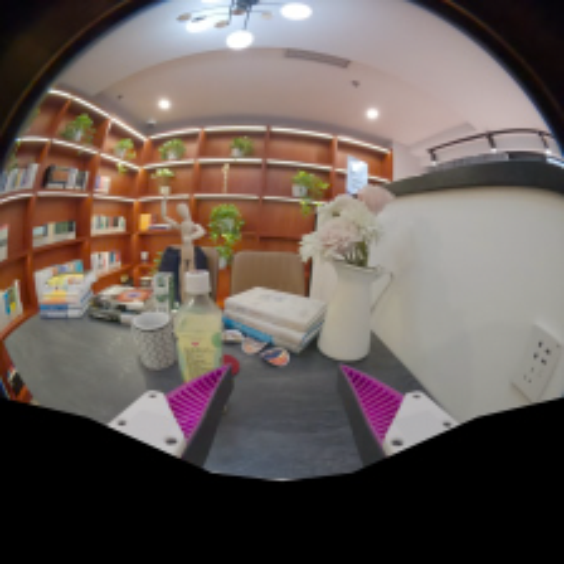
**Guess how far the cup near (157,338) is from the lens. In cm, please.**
Somewhere near 34.4 cm.

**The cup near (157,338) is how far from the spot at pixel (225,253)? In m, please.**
Best guess: 2.141 m.

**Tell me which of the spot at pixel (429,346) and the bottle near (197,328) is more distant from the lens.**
It would be the spot at pixel (429,346).

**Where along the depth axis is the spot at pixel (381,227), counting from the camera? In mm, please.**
Roughly 402 mm.

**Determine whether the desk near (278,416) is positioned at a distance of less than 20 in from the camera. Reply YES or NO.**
YES.

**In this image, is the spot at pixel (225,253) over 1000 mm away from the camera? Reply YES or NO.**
YES.

